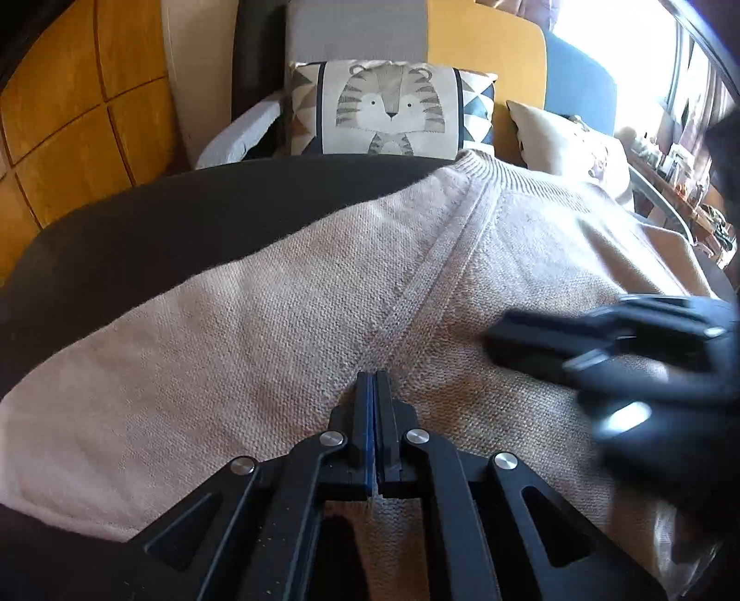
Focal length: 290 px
What distance separates the spot at column 545, row 364 from the camera?
(A) 4 inches (B) 3 inches (C) 11 inches (D) 7 inches
-> (A) 4 inches
What's the depth to the spot at column 270, row 275?
(A) 6 inches (B) 3 inches
-> (A) 6 inches
What is the distance between the camera and the spot at column 202, row 306?
(A) 6 inches (B) 4 inches (C) 3 inches
-> (A) 6 inches
